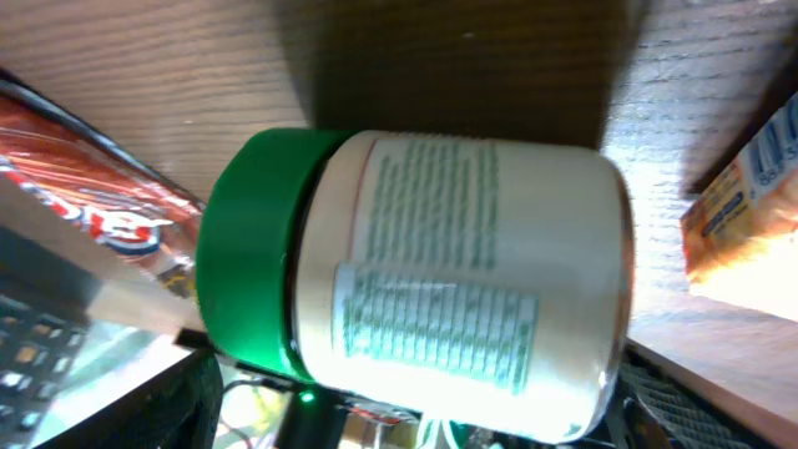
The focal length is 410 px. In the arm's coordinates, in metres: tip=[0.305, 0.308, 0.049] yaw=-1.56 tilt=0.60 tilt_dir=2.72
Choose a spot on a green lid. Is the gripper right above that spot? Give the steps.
Green lid: pixel (264, 185)
Going straight down, the gripper lands at: (449, 183)
Gap right in the image ≈ -0.035 m
Gap up in the image ≈ 0.033 m
Image right, in the arm's axes = (cos(yaw), sin(yaw)) = (cos(-1.56), sin(-1.56)) = (0.011, -1.000)
Image up, in the arm's axes = (-sin(yaw), cos(yaw)) = (1.000, 0.011)
Move = gap right * image right + gap up * image up = -0.035 * (0.011, -1.000) + 0.033 * (1.000, 0.011) = (0.033, 0.035) m
New position = tip + move = (0.305, 0.308) + (0.033, 0.035) = (0.338, 0.343) m
Distance to move = sqrt(0.033^2 + 0.035^2) = 0.048 m
Lined up (within 0.02 m)? 0.048 >= 0.02, so no
